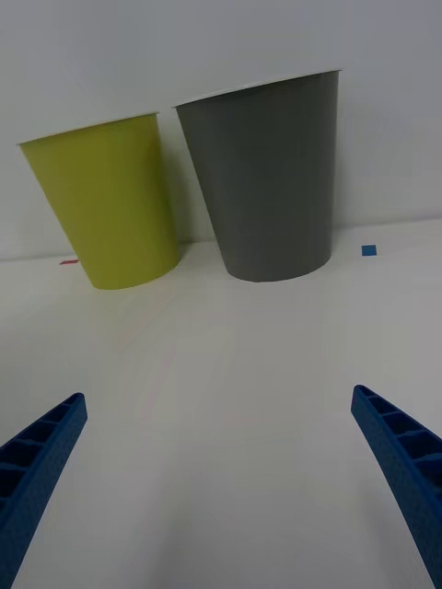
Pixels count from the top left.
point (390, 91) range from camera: 498 millimeters
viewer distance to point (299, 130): 390 millimeters
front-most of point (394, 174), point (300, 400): Point (300, 400)
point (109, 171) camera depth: 470 millimeters
